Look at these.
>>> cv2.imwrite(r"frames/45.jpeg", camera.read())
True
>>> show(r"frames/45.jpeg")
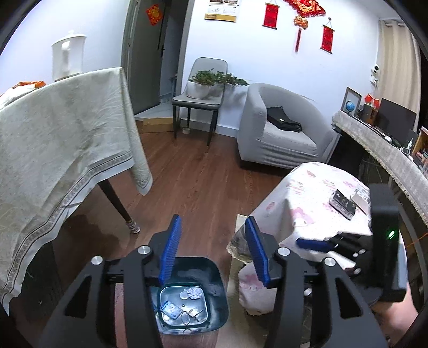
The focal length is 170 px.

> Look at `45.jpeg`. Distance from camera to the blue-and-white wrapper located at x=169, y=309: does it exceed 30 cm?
Yes.
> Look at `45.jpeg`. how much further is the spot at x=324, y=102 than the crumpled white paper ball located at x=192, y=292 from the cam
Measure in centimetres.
80.3
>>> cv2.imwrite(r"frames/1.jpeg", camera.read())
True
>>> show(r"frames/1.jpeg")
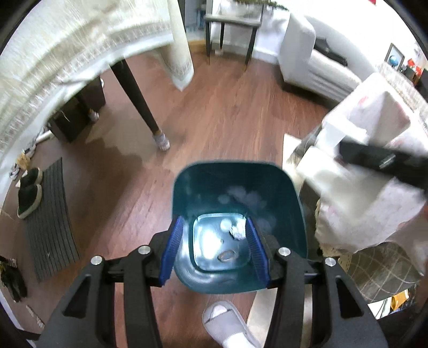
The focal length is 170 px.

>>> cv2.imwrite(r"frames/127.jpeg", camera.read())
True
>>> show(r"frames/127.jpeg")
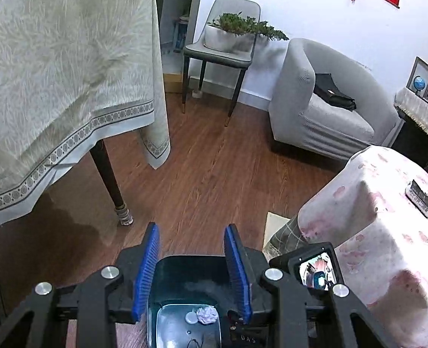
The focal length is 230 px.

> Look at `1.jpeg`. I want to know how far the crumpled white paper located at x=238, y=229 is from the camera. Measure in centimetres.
50.4
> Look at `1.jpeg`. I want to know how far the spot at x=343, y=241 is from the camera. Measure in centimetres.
18.8
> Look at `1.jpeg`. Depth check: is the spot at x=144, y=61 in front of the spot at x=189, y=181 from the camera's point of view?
No.
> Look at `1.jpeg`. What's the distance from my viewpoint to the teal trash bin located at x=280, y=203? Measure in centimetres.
33.2
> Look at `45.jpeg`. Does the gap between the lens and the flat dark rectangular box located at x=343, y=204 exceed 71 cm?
No.
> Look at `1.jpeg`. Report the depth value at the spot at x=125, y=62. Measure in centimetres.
30.4
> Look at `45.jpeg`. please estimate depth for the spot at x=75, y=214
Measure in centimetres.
71.4
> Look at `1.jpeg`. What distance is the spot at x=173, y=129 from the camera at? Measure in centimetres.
71.4
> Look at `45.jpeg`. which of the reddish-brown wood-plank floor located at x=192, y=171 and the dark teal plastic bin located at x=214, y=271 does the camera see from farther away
reddish-brown wood-plank floor
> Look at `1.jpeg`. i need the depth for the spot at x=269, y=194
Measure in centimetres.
36.9
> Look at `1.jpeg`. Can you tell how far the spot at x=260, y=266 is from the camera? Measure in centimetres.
7.7
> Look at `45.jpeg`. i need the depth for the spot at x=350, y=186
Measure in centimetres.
39.2
